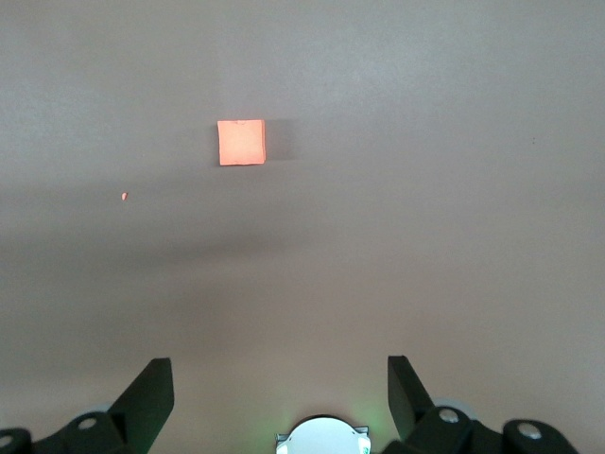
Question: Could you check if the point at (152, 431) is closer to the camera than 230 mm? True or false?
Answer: True.

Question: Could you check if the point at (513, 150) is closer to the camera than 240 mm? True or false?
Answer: False.

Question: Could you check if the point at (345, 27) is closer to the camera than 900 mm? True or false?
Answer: True.

